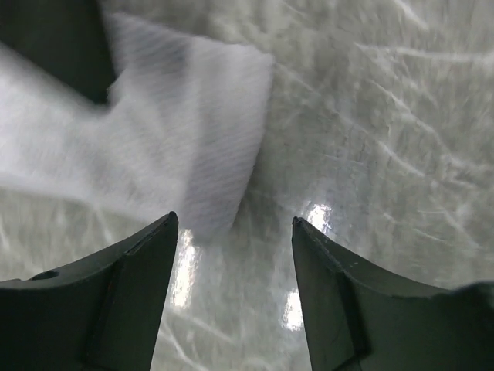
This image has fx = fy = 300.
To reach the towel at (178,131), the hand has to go left.
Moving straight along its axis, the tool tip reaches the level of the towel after 7.8 cm.
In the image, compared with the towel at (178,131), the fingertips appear lower.
